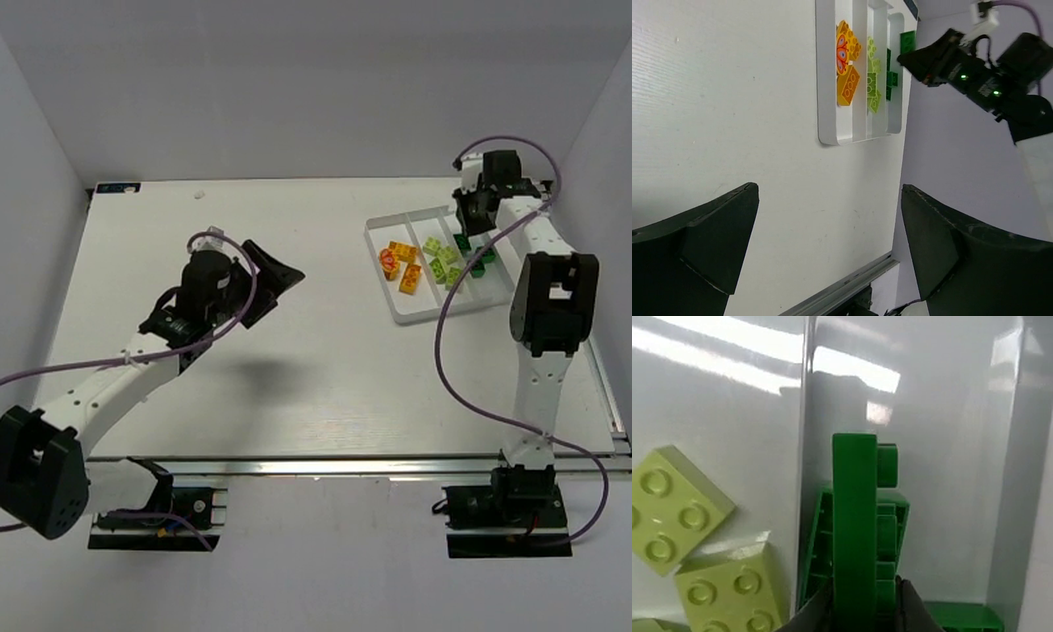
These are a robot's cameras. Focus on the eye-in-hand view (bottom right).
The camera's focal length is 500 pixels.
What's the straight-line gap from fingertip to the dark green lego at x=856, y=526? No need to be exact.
~4 cm
